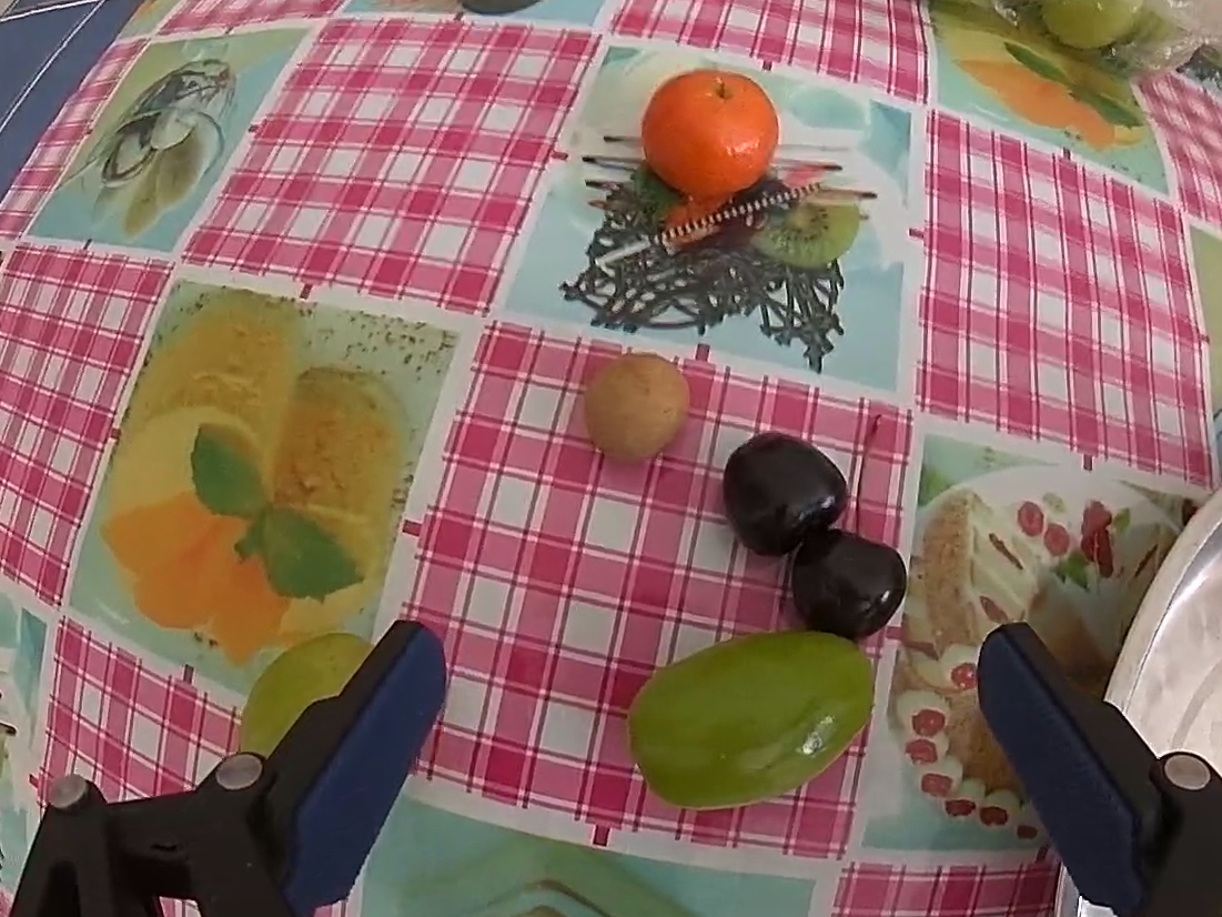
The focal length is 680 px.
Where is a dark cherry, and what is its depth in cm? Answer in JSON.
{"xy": [780, 485], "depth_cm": 15.7}
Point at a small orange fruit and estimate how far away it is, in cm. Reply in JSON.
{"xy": [707, 124], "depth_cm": 17.6}
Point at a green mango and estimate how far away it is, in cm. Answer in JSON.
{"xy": [744, 722], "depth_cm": 12.9}
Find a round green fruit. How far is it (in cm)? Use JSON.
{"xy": [312, 672], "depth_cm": 12.1}
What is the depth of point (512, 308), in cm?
18.6
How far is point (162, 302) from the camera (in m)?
0.173
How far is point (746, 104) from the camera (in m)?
0.179
